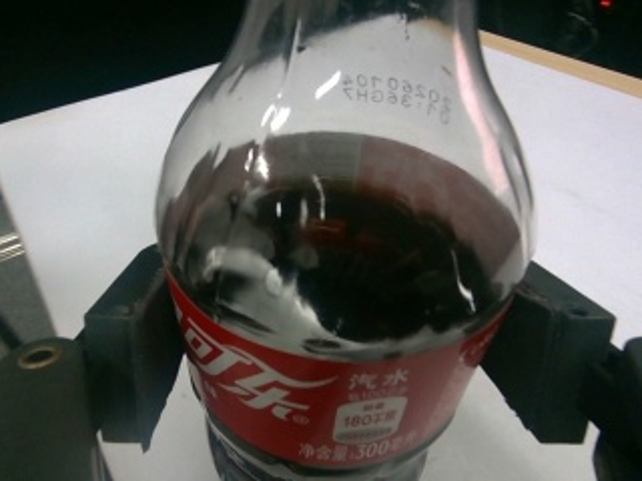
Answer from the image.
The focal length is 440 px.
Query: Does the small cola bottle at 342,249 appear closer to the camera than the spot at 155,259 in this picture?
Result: Yes
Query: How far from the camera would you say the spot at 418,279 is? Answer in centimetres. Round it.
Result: About 6 cm
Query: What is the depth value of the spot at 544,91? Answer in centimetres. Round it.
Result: About 42 cm
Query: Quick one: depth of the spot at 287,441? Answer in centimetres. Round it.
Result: About 7 cm
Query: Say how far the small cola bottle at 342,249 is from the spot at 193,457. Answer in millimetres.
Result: About 152 mm
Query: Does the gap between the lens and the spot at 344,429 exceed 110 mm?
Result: No
